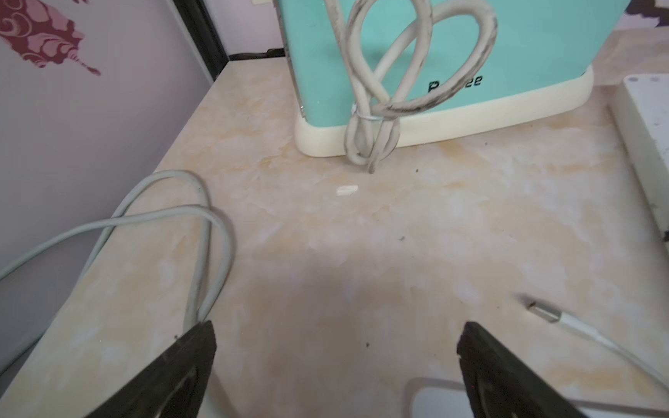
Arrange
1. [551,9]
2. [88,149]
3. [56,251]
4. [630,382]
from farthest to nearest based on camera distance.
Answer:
[88,149], [56,251], [551,9], [630,382]

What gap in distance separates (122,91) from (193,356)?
0.347 metres

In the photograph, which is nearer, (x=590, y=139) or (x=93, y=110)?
(x=590, y=139)

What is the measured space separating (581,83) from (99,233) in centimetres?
45.7

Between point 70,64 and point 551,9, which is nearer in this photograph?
point 551,9

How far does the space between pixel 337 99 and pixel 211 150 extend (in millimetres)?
162

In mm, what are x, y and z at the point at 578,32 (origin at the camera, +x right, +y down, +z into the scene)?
(180, -122, 184)

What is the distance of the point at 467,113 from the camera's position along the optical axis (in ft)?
0.721

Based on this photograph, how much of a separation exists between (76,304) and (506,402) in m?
0.279

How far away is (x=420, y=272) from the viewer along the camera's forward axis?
0.601ft

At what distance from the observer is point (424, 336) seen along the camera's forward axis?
163 mm

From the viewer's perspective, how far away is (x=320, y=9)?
154mm

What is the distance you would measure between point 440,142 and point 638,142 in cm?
14.1

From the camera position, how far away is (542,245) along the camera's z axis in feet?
0.597

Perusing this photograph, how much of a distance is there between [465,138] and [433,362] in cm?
18.3

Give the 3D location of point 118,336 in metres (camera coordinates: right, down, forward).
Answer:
(-0.151, 0.083, 0.185)

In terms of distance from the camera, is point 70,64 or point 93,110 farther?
point 93,110

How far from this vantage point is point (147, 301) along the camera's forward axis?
7.71 inches

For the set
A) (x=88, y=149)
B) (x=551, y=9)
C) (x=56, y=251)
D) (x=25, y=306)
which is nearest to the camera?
(x=551, y=9)

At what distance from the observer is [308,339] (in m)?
0.170

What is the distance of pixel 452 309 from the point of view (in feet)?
0.553

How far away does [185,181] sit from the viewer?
0.846ft

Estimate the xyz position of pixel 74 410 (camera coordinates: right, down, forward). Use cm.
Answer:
(-16.0, 11.5, 16.5)
